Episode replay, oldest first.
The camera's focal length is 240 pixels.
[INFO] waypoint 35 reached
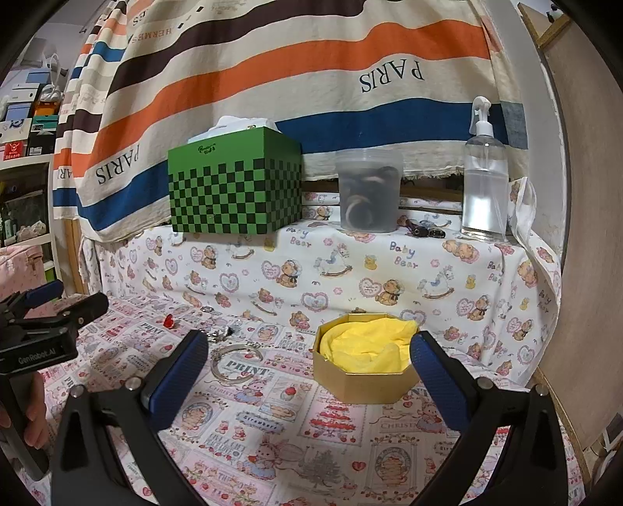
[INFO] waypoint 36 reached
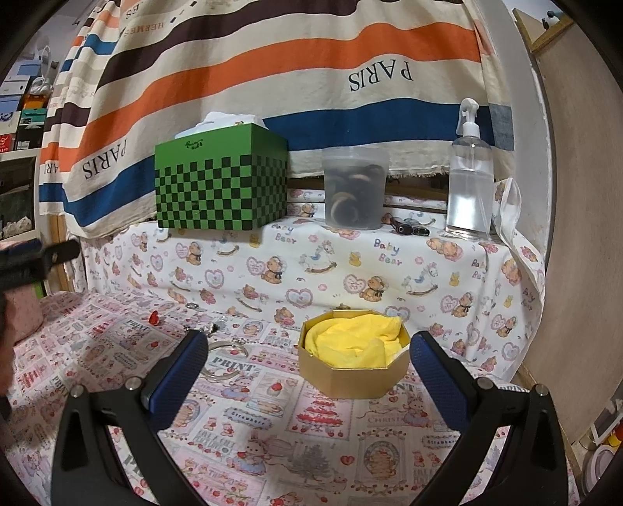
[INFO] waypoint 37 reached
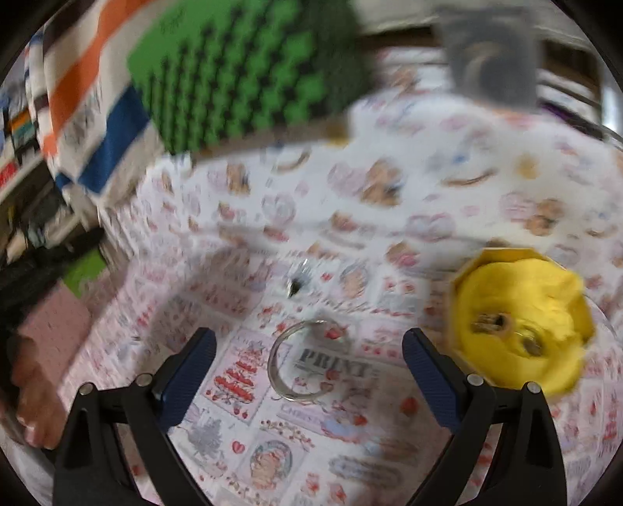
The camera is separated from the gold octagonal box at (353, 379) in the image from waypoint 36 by 193 millimetres.
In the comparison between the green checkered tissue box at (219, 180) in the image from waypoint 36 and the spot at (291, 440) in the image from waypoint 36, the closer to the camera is the spot at (291, 440) in the image from waypoint 36.
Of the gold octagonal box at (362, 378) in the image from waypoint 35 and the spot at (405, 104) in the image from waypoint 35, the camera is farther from the spot at (405, 104) in the image from waypoint 35.
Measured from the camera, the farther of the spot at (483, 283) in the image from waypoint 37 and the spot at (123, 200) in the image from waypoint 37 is the spot at (123, 200) in the image from waypoint 37.
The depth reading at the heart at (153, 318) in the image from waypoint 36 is 293 millimetres.
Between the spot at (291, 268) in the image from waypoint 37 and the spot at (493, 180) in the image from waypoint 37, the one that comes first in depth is the spot at (493, 180) in the image from waypoint 37.
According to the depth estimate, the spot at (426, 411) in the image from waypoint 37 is 114 millimetres from the camera.
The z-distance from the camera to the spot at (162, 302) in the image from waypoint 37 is 251 millimetres.
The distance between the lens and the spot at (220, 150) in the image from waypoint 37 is 189 millimetres.
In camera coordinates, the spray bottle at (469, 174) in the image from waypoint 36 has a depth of 261 millimetres.
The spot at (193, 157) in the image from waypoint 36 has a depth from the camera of 264 millimetres.
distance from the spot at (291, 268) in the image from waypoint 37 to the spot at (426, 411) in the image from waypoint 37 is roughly 179 millimetres
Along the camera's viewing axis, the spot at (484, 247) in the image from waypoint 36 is 240 millimetres out.
